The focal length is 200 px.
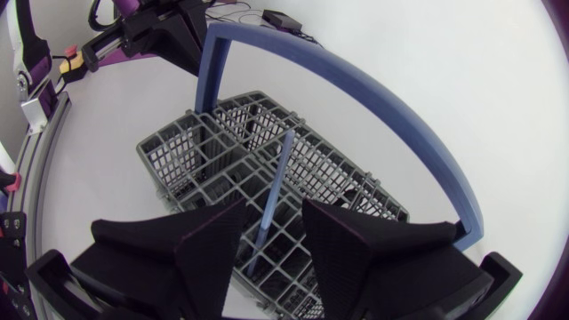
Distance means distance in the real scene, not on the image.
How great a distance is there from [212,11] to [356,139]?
1.005 meters

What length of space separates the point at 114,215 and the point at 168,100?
0.790ft

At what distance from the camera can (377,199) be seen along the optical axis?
0.571 ft

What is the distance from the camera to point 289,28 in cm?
83.7

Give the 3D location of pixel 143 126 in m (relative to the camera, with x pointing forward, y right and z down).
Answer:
(0.290, -0.226, -0.040)

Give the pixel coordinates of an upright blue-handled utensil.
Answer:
(275, 182)

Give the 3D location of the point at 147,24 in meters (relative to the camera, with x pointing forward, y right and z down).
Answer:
(0.115, -0.104, -0.101)

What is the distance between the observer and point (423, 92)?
1.564 ft

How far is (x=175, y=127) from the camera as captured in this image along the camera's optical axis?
0.519 feet

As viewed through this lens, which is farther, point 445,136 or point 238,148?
point 445,136

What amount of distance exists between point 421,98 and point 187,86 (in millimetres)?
642

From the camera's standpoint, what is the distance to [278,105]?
21.5 cm

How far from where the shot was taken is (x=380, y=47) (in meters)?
0.575

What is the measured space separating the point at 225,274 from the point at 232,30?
0.144 metres

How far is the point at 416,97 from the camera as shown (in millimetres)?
504

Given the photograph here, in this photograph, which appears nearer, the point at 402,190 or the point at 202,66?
the point at 202,66

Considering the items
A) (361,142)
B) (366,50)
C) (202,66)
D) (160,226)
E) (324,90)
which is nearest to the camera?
(160,226)

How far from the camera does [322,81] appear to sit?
57.5 cm
